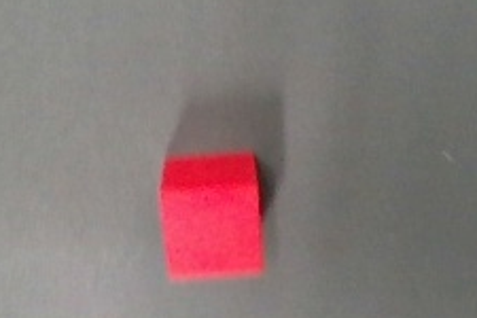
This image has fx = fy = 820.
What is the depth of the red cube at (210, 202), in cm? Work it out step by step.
True span ≈ 4.8 cm
Opposite edges: (207, 155), (215, 276)
Span in pixels = √((215 − 207)² + (276 − 155)²) = 121 px
Distance = focal length × true span ÷ span in pixels = 820 × 4.8 ÷ 121 = 32.5 cm
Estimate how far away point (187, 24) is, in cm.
30.5
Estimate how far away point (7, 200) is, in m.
0.338
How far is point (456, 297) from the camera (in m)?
0.354
